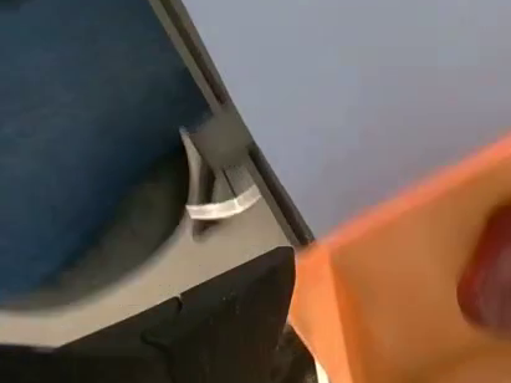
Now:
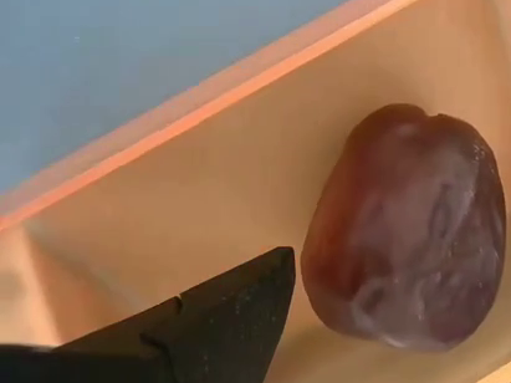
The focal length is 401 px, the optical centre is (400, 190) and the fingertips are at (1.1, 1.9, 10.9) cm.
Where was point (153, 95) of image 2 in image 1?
[389, 188]
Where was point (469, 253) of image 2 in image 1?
out of view
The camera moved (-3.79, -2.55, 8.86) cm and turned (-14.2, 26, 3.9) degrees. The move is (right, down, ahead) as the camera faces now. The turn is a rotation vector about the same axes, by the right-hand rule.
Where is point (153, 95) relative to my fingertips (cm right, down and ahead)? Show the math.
Match in image 1: (389, 188)
Lens distortion: small, but there's too little parallax to triangulate reliably
Depth ≈ 14.5 cm
Right of the camera = (x - centre x) · depth / focal length = (153 - 400) · 14.5 / 401 = -8.9 cm
Down from the camera = (y - centre y) · depth / focal length = (95 - 190) · 14.5 / 401 = -3.4 cm
From the fingertips = (right, down, depth) - fingertips = (-8.9, -3.4, 14.5) - (1.1, 1.9, 10.9) = (-10.0, -5.3, 3.6) cm
Between the fingers? no
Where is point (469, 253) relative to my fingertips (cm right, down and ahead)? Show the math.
Match in image 1: out of view, so can't triangulate
Depth ≈ 13.0 cm
Right of the camera = (x - centre x) · depth / focal length = (469 - 400) · 13.0 / 401 = 2.2 cm
Down from the camera = (y - centre y) · depth / focal length = (253 - 190) · 13.0 / 401 = 2.0 cm
From the fingertips = (right, down, depth) - fingertips = (2.2, 2.0, 13.0) - (1.1, 1.9, 10.9) = (1.1, 0.1, 2.1) cm
Between the fingers? no
